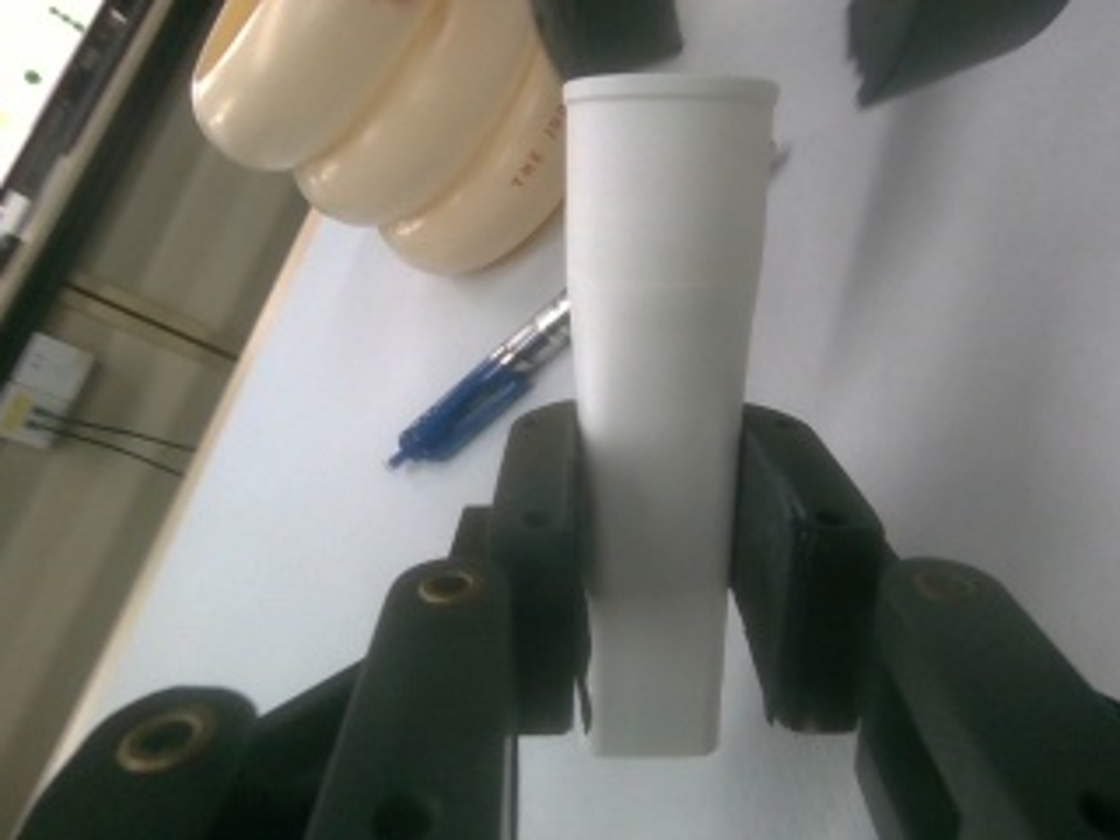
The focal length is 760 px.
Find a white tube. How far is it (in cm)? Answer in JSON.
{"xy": [666, 131], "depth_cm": 7.8}
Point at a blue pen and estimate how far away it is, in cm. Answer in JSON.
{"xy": [470, 407], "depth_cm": 22.1}
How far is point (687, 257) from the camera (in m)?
0.08
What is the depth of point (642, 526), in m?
0.09
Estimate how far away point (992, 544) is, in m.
0.12
